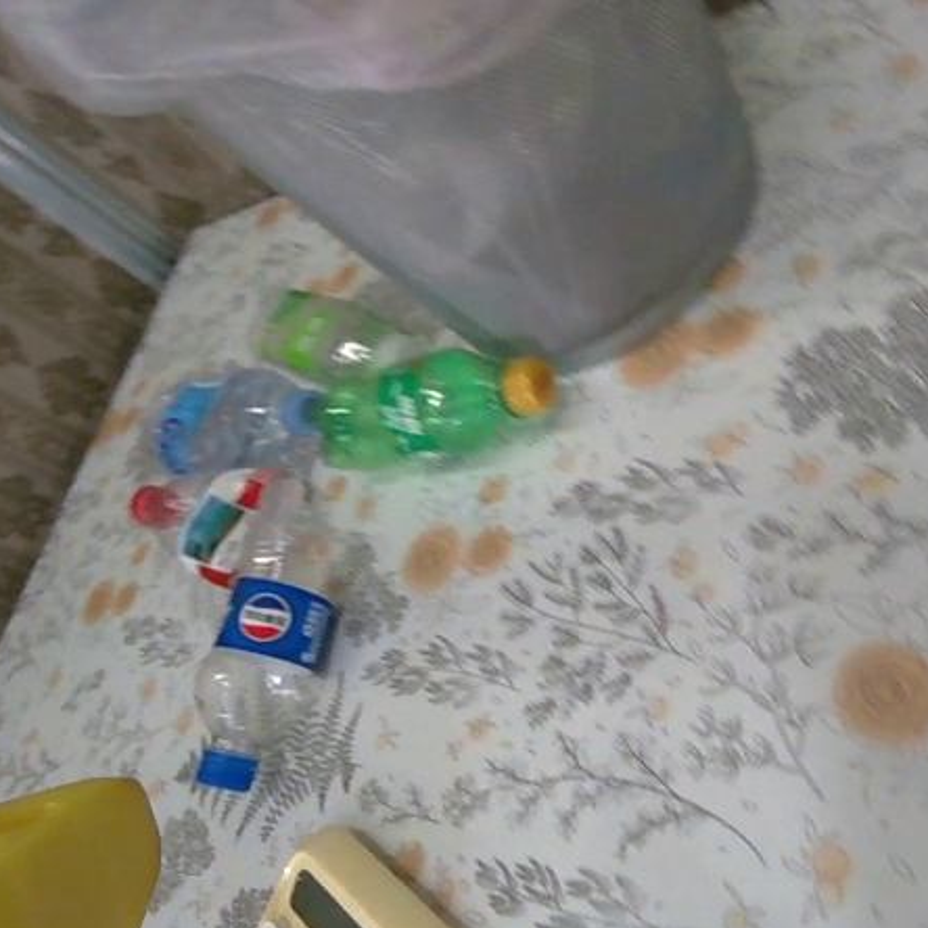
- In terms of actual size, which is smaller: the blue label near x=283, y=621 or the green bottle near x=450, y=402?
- the blue label
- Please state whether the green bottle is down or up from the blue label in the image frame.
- up
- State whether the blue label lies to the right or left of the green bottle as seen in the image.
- left
